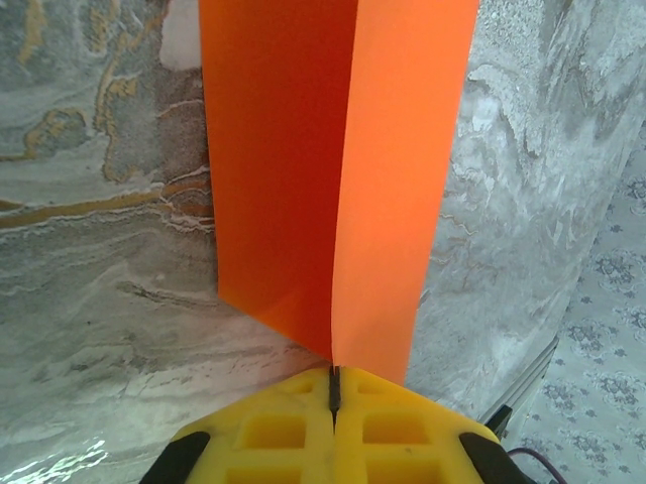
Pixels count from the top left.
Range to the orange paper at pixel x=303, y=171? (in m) 0.07 meters.
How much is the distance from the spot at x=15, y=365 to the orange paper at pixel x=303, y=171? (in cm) 6 centimeters.
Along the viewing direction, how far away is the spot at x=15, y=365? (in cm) 7 centimeters.
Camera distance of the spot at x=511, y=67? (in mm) 175 millimeters.
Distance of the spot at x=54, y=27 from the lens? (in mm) 60 millimeters.
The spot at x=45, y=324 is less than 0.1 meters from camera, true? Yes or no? Yes.
